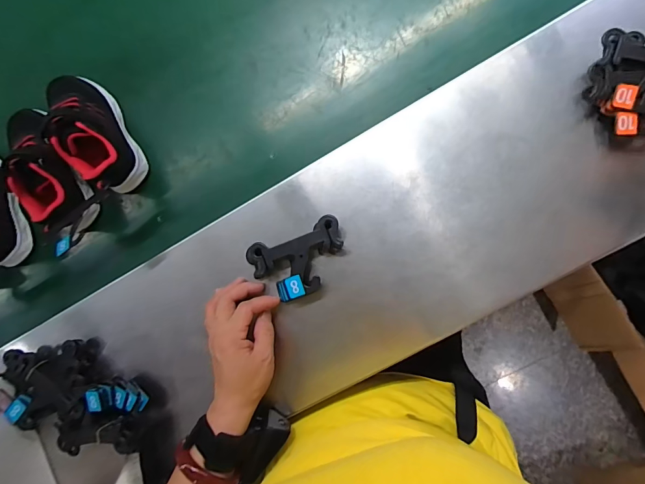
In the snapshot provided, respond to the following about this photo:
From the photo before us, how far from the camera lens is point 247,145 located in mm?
463

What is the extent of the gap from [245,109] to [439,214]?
0.269 m

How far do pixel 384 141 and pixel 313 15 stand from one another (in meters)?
0.192

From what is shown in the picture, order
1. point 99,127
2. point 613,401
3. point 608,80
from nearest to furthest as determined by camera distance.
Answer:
point 608,80 → point 99,127 → point 613,401

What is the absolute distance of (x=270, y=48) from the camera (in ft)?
1.522

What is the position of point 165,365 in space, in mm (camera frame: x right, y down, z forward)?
(-192, 151, 453)

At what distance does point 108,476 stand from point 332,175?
0.489 metres

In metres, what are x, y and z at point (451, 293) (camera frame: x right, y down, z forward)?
(0.136, 0.055, 0.390)

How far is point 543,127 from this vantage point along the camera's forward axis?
385mm

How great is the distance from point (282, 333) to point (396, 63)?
1.141ft

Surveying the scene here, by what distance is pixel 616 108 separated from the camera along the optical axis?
35.8 centimetres

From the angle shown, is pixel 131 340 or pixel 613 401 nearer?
pixel 131 340

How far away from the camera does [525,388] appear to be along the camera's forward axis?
101.9cm

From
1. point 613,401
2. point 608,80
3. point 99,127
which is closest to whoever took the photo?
point 608,80

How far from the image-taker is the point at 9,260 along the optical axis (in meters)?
0.490

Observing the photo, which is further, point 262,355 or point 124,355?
point 124,355

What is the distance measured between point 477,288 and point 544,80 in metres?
0.230

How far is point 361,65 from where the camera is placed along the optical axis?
44.9 cm

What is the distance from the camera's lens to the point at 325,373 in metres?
0.421

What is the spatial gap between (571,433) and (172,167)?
1.181 meters

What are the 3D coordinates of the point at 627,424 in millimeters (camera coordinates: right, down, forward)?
(803, 480, 968)

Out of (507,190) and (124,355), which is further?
(124,355)

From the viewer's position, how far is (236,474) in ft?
1.238
